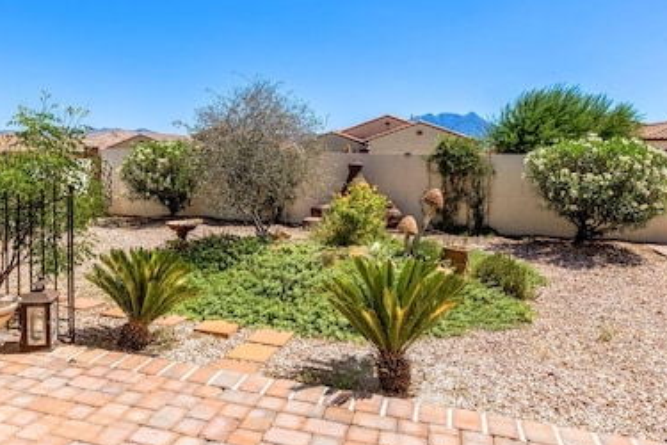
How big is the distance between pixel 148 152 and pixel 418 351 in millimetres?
10575

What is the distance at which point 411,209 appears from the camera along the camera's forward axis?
541 inches

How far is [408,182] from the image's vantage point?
1368cm

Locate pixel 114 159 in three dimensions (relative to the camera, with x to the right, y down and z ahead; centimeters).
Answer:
(-658, -189, 1475)

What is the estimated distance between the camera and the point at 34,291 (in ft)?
14.5

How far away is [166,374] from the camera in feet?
13.5

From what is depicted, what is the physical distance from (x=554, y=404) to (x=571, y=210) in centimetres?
745

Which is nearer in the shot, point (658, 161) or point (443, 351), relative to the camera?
point (443, 351)

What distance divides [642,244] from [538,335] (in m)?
7.30

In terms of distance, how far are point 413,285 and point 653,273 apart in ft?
23.0

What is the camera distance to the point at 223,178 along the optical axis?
9.96 meters

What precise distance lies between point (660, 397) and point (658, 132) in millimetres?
20719

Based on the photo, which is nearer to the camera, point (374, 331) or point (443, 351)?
point (374, 331)

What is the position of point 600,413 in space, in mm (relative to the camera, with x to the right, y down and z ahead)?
(1884, 1366, 4142)

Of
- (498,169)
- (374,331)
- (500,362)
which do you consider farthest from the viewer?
(498,169)

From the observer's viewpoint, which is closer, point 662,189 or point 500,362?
point 500,362

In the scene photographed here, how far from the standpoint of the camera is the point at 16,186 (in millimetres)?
5177

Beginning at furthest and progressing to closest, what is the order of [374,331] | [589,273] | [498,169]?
1. [498,169]
2. [589,273]
3. [374,331]

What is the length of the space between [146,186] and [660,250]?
11796 mm

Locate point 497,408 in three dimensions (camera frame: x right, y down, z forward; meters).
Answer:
(1.16, 1.35, 4.11)

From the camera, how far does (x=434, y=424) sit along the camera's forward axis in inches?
143

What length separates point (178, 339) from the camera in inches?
207

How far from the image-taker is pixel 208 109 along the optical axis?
32.8ft
